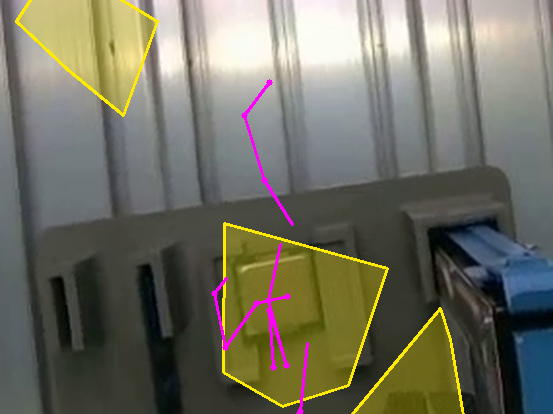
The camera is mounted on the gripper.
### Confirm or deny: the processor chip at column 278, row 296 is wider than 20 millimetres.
Yes

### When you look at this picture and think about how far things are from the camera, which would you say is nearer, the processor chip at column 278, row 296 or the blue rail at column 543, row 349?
The blue rail

